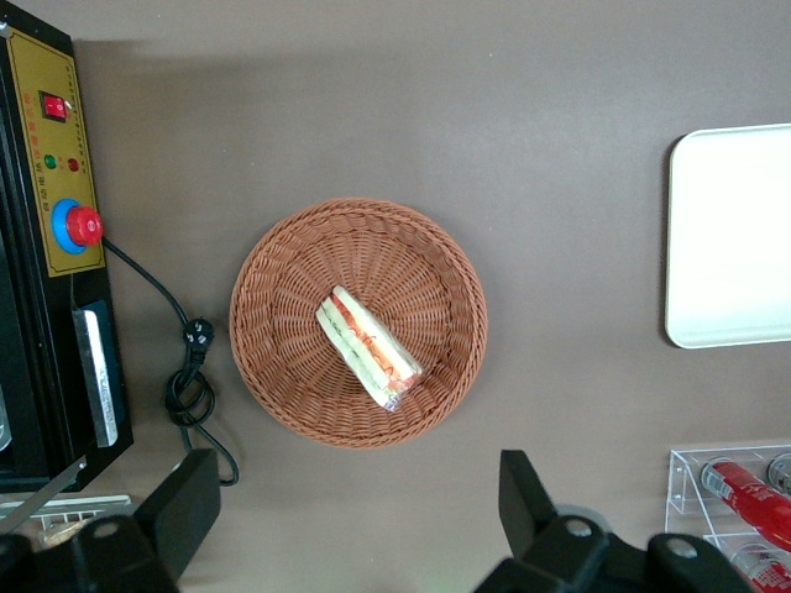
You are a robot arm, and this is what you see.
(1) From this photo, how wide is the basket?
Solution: ~29.0 cm
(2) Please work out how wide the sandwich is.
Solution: ~5.7 cm
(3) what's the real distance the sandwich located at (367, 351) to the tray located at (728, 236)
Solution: ~46.5 cm
